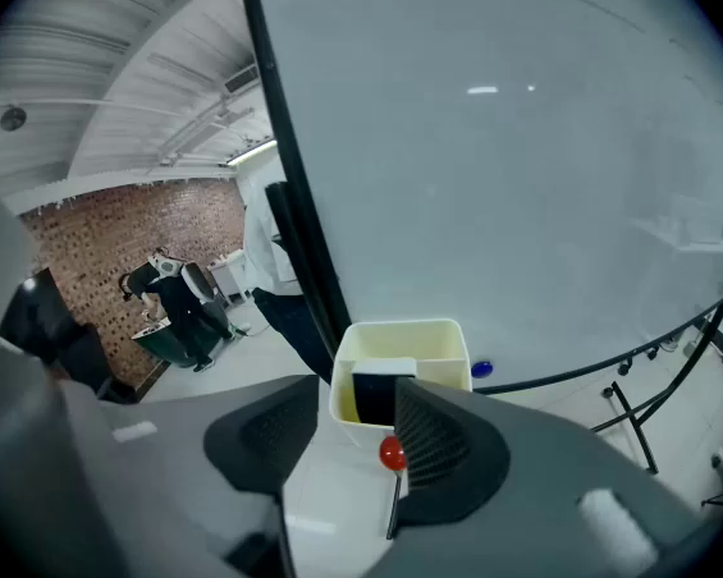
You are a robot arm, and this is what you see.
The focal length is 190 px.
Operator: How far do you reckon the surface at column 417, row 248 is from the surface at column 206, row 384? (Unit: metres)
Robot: About 2.257 m, straight-line.
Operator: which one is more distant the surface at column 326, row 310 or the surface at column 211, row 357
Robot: The surface at column 211, row 357, I'd say.
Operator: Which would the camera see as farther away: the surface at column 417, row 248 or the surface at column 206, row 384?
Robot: The surface at column 206, row 384 is the farther one.
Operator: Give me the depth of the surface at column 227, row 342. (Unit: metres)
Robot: Close to 2.054 m.
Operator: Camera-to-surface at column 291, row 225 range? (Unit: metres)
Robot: About 0.157 m from the camera.
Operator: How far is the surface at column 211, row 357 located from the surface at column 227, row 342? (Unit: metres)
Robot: Straight line: 0.285 m.
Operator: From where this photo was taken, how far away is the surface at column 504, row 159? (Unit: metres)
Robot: Looks like 0.108 m.
